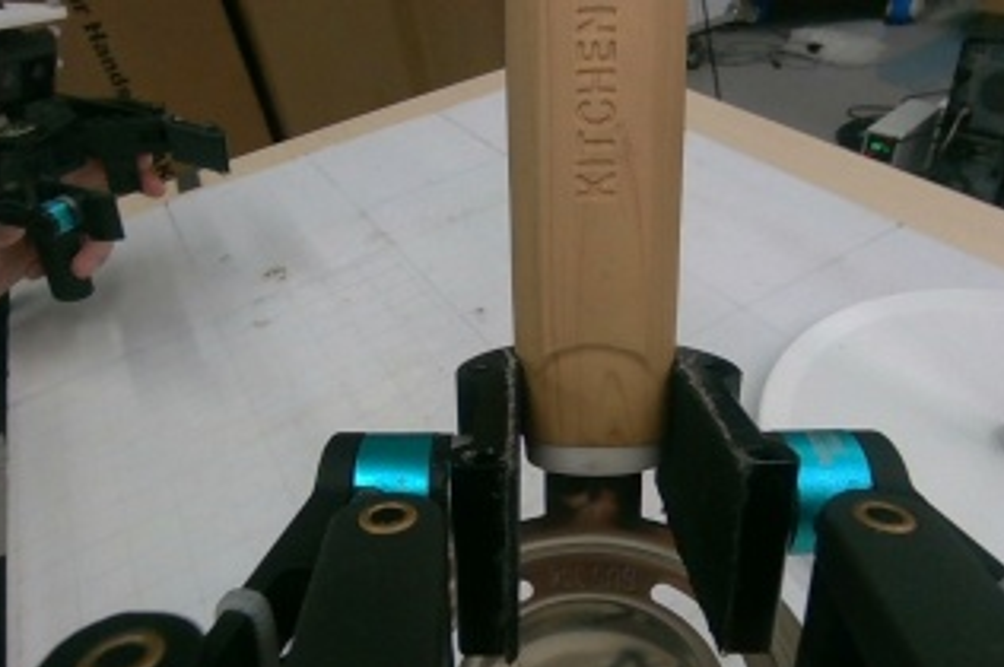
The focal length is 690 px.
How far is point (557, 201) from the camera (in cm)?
9.5
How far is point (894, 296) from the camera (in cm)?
34.8
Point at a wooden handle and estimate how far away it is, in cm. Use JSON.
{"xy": [592, 49], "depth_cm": 9.1}
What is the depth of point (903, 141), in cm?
155.3
